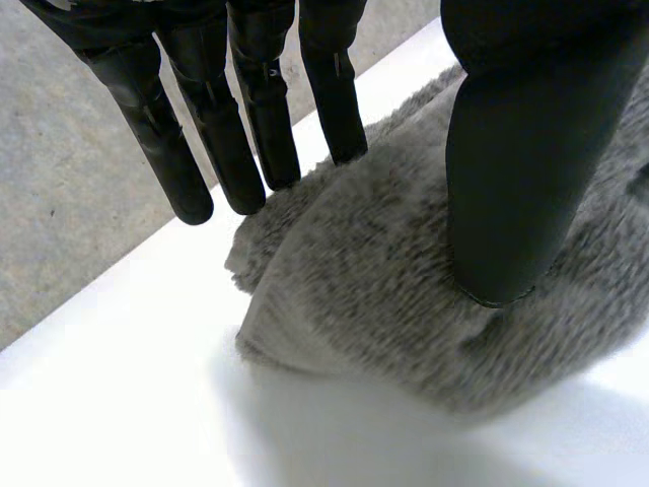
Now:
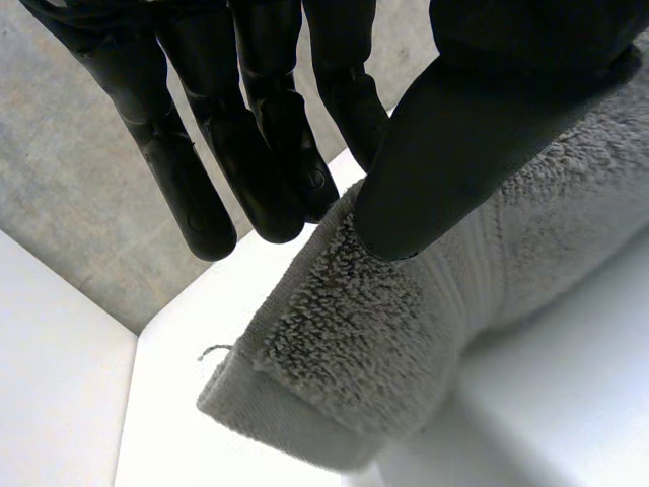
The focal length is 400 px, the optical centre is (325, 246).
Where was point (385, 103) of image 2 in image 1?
hidden
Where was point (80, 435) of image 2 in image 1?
out of view
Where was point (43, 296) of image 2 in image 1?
out of view
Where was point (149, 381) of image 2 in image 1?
out of view
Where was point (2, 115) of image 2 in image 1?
out of view
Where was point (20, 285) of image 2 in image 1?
out of view
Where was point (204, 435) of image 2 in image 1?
out of view
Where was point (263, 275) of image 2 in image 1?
[65, 368]
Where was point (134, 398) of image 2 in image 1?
out of view
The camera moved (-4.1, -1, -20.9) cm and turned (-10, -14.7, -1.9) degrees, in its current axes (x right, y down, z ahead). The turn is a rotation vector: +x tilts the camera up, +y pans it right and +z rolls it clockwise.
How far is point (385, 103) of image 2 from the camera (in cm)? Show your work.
In image 1: hidden, so can't triangulate
Depth: about 83.2 cm
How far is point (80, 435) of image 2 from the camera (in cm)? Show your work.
In image 1: out of view, so can't triangulate
Depth: about 47.7 cm
